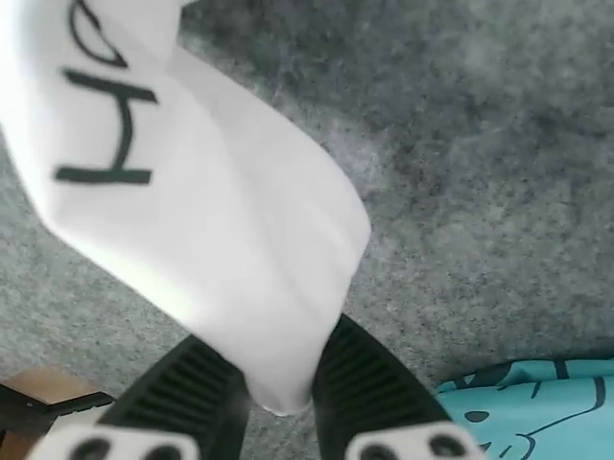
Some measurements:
### Tell me: the spot at (x=368, y=202) or the spot at (x=484, y=342), which is nearer the camera?
Options: the spot at (x=368, y=202) | the spot at (x=484, y=342)
the spot at (x=368, y=202)

### Tell me: the spot at (x=391, y=92) or the spot at (x=354, y=423), which is nearer the camera?
Options: the spot at (x=354, y=423) | the spot at (x=391, y=92)
the spot at (x=354, y=423)

### Tell me: the spot at (x=550, y=101) or the spot at (x=564, y=230), which is nearer the camera?
Options: the spot at (x=550, y=101) | the spot at (x=564, y=230)
the spot at (x=550, y=101)

